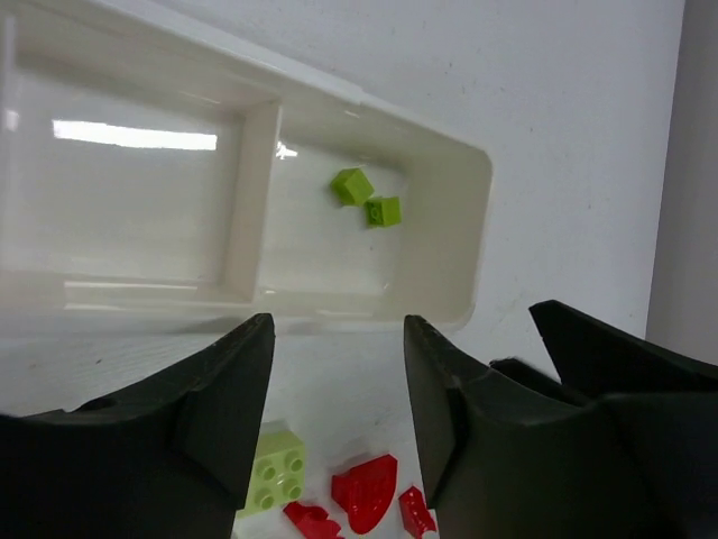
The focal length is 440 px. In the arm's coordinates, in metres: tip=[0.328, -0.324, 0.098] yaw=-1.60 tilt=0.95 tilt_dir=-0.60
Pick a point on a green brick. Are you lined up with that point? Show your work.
Green brick: pixel (275, 469)
Where the gripper would land, going straight down: (296, 307)
Offset right in the image ≈ 0.006 m, ignoring height (the point only appears left of the landing spot because of the viewpoint)
Offset up in the image ≈ -0.092 m
Image right, in the arm's axes = (cos(yaw), sin(yaw)) = (cos(-1.60), sin(-1.60)) = (-0.029, -1.000)
Image up, in the arm's axes = (-sin(yaw), cos(yaw)) = (1.000, -0.029)
Move = offset right × image right + offset up × image up = 0.006 × (-0.029, -1.000) + (-0.092) × (1.000, -0.029) = (-0.092, -0.003) m
Goal = tip + move = (0.328, -0.324) + (-0.092, -0.003) = (0.236, -0.327) m
Distance to move = √((-0.092)² + (-0.003)²) = 0.092 m
Lined up (within 0.02 m)? 0.092 ≥ 0.02, so no
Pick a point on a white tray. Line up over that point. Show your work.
White tray: pixel (477, 240)
Where the gripper would land, going straight down: (296, 307)
Offset right in the image ≈ 0.109 m
Offset up in the image ≈ 0.022 m
Image right, in the arm's axes = (cos(yaw), sin(yaw)) = (cos(-1.60), sin(-1.60)) = (-0.029, -1.000)
Image up, in the arm's axes = (-sin(yaw), cos(yaw)) = (1.000, -0.029)
Move = offset right × image right + offset up × image up = 0.109 × (-0.029, -1.000) + 0.022 × (1.000, -0.029) = (0.019, -0.110) m
Goal = tip + move = (0.328, -0.324) + (0.019, -0.110) = (0.347, -0.434) m
Distance to move = √(0.019² + (-0.110)²) = 0.112 m
Lined up to begin with (within 0.02 m)? 0.112 ≥ 0.02, so no
